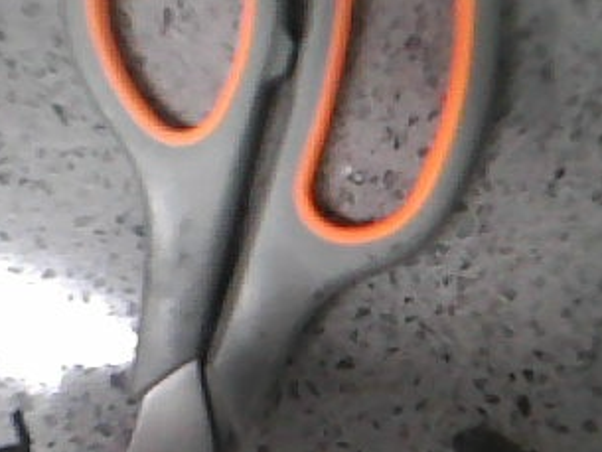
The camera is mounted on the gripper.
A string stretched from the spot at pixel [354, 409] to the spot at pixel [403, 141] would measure 50 mm.
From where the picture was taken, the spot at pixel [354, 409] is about 178 mm away.
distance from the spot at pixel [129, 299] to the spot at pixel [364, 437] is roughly 50 mm
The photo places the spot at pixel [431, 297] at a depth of 177 mm.
